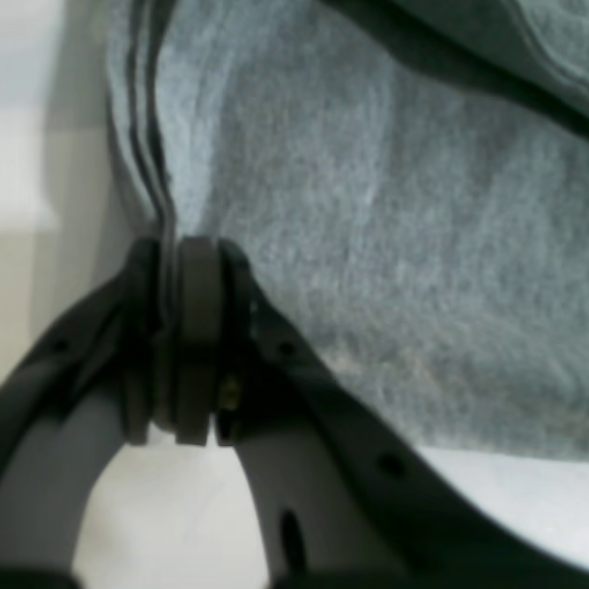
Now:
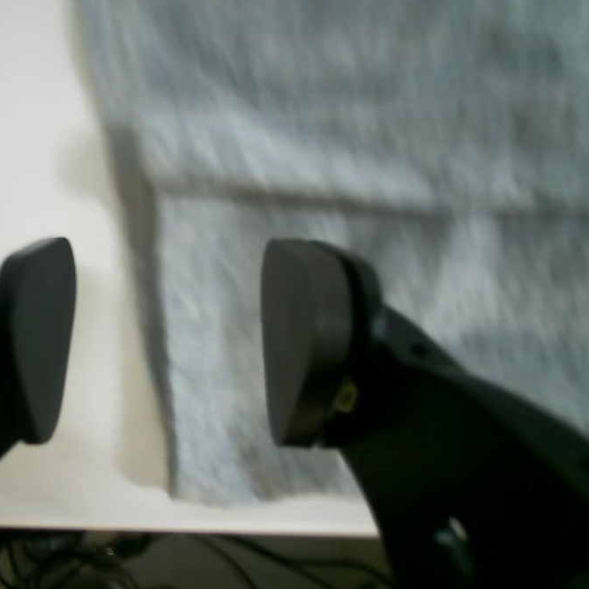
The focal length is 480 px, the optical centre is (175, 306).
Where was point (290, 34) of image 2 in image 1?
[289, 187]
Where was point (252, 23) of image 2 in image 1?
[241, 152]
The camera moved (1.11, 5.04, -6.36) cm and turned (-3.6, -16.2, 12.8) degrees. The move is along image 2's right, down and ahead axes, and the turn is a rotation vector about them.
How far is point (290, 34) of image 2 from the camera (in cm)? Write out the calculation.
In image 1: (289, 187)
Lens distortion: small
With the camera's turn undone = (289, 187) rotated by (3.6, 16.2, -12.8) degrees = (412, 98)
Disparity in x = 412 - 290 = 122 px
Pixels from centre = 412 - 175 = 237 px
Depth = (focal length * move right - pixels from centre * move ahead) / disparity = (480 * 1.11 - 237 * (-6.36)) / 122 = (532.8 - (-1507.32)) / 122 = 2040.12 / 122 = 16.7 cm
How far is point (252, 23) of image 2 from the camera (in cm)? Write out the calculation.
In image 1: (241, 152)
Lens distortion: small
With the camera's turn undone = (241, 152) rotated by (3.6, 16.2, -12.8) degrees = (347, 77)
Disparity in x = 347 - 252 = 95 px
Pixels from centre = 347 - 175 = 172 px
Depth = (focal length * move right - pixels from centre * move ahead) / disparity = (480 * 1.11 - 172 * (-6.36)) / 95 = (532.8 - (-1093.92)) / 95 = 1626.72 / 95 = 17.1 cm
